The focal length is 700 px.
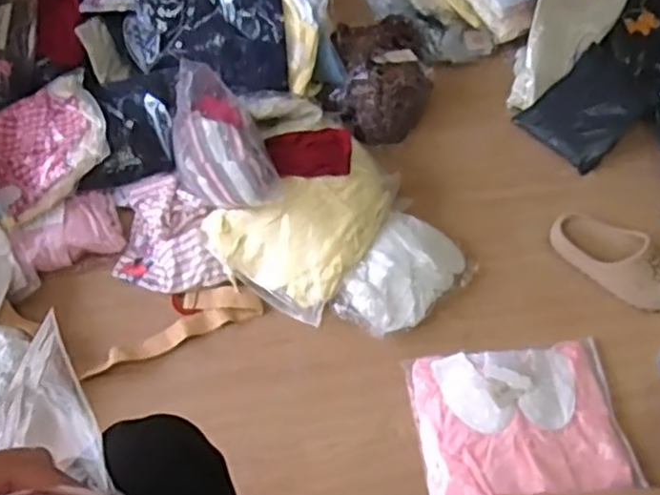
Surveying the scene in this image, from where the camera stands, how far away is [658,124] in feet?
4.457

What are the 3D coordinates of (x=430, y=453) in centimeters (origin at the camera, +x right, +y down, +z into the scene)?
(15.1, 31.1, 106.7)

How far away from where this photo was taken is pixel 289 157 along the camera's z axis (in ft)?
3.735

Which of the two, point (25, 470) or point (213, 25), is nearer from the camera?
point (25, 470)

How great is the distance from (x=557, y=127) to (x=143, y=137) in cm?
78.4

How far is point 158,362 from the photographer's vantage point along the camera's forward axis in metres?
1.103

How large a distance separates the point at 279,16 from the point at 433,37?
349mm

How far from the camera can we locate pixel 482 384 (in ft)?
3.564

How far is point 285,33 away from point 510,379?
0.708 meters

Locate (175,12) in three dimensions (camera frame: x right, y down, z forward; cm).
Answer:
(-27.9, -42.4, 125.2)

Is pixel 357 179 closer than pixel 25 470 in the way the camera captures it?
No

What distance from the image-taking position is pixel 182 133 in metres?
1.109

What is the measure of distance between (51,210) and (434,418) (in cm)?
70.9

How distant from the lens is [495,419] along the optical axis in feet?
3.498

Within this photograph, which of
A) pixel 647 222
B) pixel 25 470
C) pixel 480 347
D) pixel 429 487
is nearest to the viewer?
pixel 25 470

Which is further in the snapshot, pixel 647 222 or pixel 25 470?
pixel 647 222

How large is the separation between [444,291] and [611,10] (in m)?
0.692

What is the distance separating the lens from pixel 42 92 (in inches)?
47.64

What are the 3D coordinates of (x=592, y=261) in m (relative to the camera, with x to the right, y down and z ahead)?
(0.449, 0.024, 1.212)

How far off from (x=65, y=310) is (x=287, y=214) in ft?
1.269

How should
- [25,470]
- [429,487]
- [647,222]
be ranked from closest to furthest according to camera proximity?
[25,470], [429,487], [647,222]

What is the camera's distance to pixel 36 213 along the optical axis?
1152 millimetres

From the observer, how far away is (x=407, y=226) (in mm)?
1207
